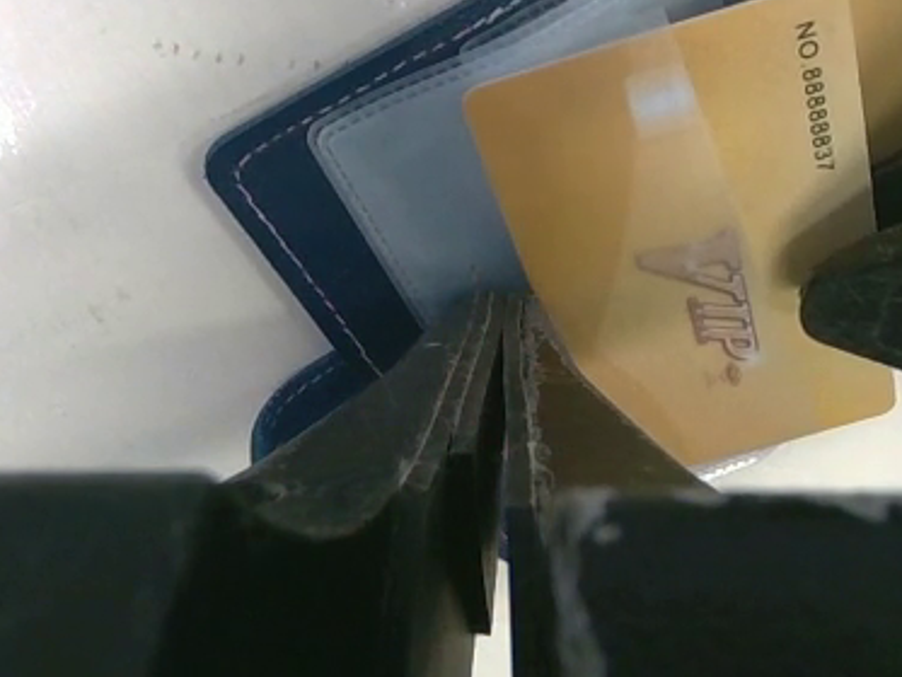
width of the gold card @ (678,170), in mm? 53 millimetres.
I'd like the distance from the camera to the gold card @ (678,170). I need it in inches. 5 inches.
